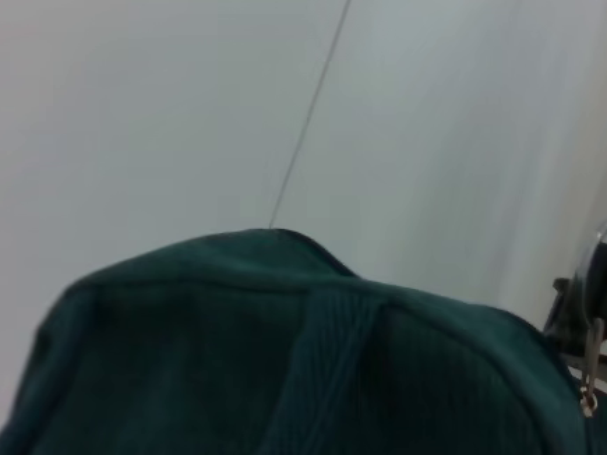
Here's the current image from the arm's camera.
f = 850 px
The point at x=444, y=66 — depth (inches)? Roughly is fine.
35 in

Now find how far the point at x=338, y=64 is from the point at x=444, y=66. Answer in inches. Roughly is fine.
8 in

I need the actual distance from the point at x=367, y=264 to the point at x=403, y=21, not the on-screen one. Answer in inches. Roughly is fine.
10 in

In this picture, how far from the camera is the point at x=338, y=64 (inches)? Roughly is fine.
28 in

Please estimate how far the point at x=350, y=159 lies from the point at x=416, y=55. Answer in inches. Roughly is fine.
5 in

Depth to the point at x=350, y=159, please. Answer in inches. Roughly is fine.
31 in

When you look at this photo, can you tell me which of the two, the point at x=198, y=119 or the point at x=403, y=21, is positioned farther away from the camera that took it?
The point at x=403, y=21

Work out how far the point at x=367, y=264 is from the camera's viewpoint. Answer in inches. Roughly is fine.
35 in

